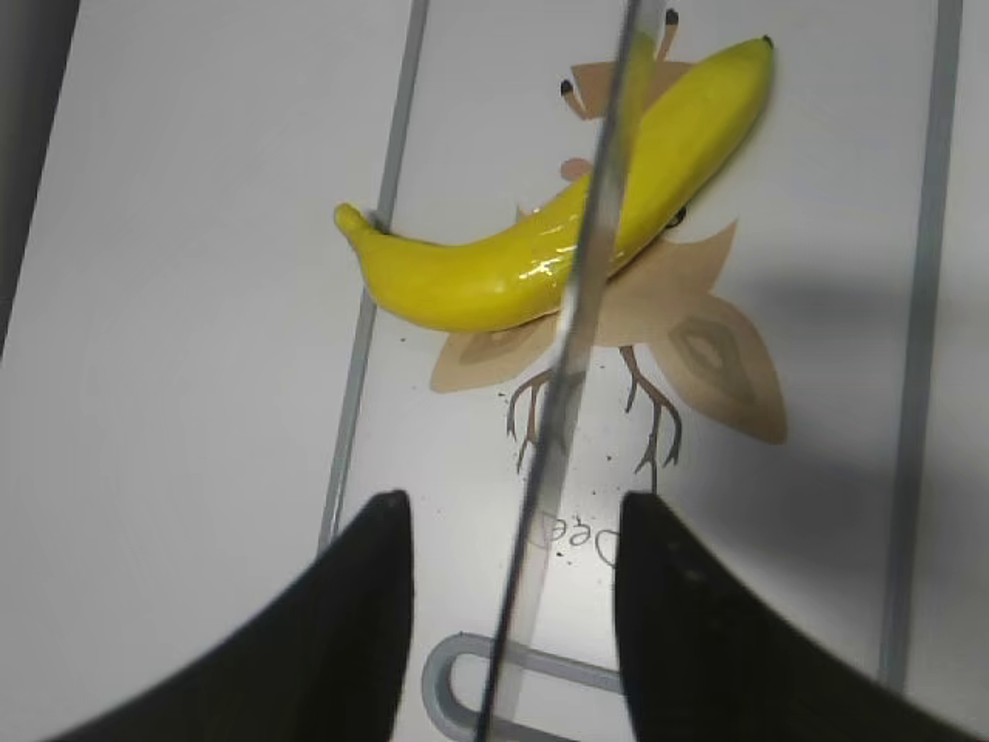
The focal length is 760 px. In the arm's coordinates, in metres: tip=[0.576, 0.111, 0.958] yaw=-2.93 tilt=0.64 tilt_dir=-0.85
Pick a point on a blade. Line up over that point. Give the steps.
Blade: at (532, 510)
Spot straight below the gripper: (664, 521)
Gap right in the image: about -0.048 m
Gap up in the image: about 0.003 m
Image right, in the arm's axes = (cos(yaw), sin(yaw)) = (cos(-2.93), sin(-2.93)) = (-0.978, -0.210)
Image up, in the arm's axes = (-sin(yaw), cos(yaw)) = (0.210, -0.978)
Move = gap right * image right + gap up * image up = -0.048 * (-0.978, -0.210) + 0.003 * (0.210, -0.978) = (0.048, 0.007) m
New position = tip + move = (0.576, 0.111) + (0.048, 0.007) = (0.624, 0.118) m
Length of the move = sqrt(0.048^2 + 0.007^2) = 0.049 m
Lined up already (within 0.02 m)? 0.049 >= 0.02, so no
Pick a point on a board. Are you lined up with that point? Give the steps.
Board: at (835, 234)
Spot straight below the gripper: (664, 521)
Gap right in the image: about 0.064 m
Gap up in the image: about 0.103 m
Image right, in the arm's axes = (cos(yaw), sin(yaw)) = (cos(-2.93), sin(-2.93)) = (-0.978, -0.210)
Image up, in the arm's axes = (-sin(yaw), cos(yaw)) = (0.210, -0.978)
Move = gap right * image right + gap up * image up = 0.064 * (-0.978, -0.210) + 0.103 * (0.210, -0.978) = (-0.041, -0.114) m
New position = tip + move = (0.576, 0.111) + (-0.041, -0.114) = (0.535, -0.003) m
Length of the move = sqrt((-0.041)^2 + (-0.114)^2) = 0.121 m
Lined up (within 0.02 m)? 0.121 >= 0.02, so no
